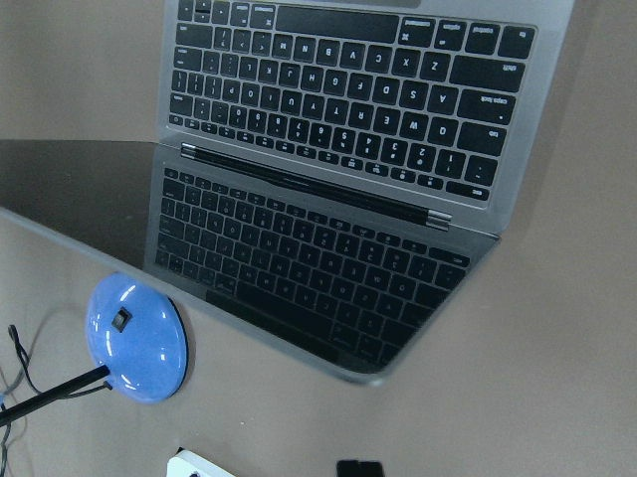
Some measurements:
Guess how far the spot at (x=481, y=331) is from the lens.
A. 31 cm
B. 61 cm
Answer: A.
From this vantage point, how far off is the spot at (x=283, y=320)?
A. 13 cm
B. 7 cm
Answer: A.
depth of the spot at (x=120, y=72)
A. 70 cm
B. 43 cm
Answer: B.
So how far away from us is the spot at (x=618, y=158) in this picture?
A. 16 cm
B. 25 cm
Answer: B.
Give me the depth of the spot at (x=586, y=81).
A. 25 cm
B. 16 cm
C. 10 cm
D. 6 cm
Answer: A.
Let me know the depth of the spot at (x=600, y=284).
A. 53 cm
B. 27 cm
Answer: B.
